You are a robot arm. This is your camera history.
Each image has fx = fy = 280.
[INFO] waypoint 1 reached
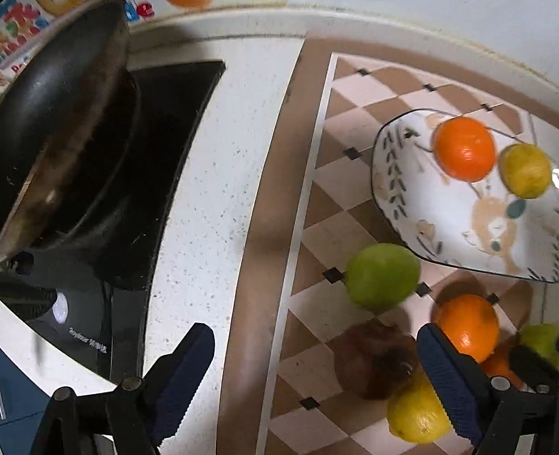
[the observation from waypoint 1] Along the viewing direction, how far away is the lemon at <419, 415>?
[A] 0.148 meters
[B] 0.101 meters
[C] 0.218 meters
[A] 0.148 meters
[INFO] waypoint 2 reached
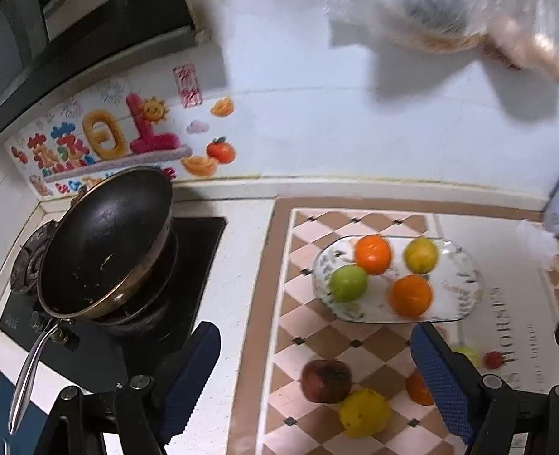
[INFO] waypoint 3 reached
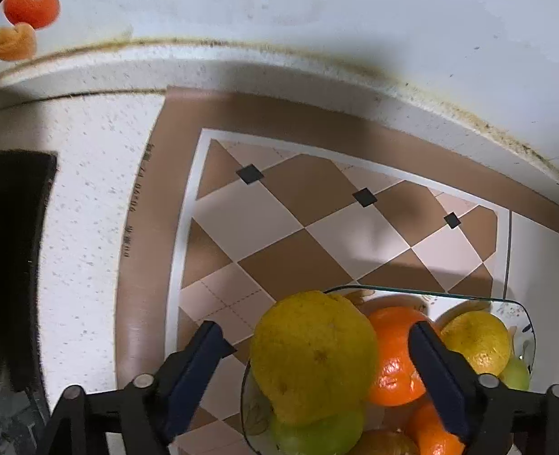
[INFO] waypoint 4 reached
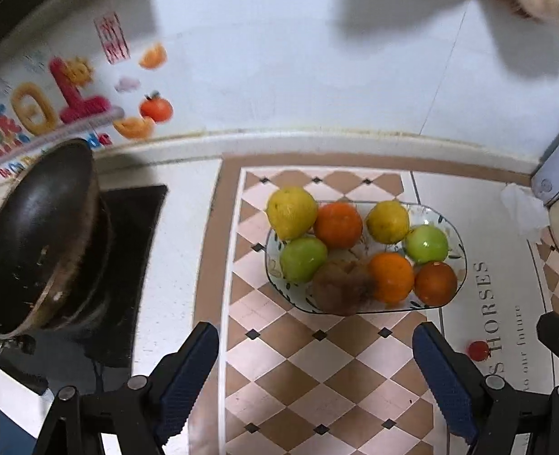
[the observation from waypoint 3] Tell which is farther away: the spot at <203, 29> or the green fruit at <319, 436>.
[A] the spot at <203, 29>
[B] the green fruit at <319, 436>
[A] the spot at <203, 29>
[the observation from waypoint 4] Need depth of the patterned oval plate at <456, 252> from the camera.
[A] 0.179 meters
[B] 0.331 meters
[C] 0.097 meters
[B] 0.331 meters
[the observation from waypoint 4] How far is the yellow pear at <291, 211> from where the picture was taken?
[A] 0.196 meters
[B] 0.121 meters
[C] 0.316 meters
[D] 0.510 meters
[C] 0.316 meters
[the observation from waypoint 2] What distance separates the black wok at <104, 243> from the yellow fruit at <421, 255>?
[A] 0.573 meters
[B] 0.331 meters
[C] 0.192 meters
[A] 0.573 meters
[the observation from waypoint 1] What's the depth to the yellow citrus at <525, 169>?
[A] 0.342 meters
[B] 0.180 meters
[B] 0.180 meters
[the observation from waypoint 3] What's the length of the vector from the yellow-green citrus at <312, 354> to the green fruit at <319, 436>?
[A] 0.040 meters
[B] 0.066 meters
[B] 0.066 meters
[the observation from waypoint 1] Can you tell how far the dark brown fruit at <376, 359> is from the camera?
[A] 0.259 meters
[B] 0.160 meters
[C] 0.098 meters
[B] 0.160 meters
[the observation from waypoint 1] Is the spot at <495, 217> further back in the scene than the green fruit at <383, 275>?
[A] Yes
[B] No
[A] Yes
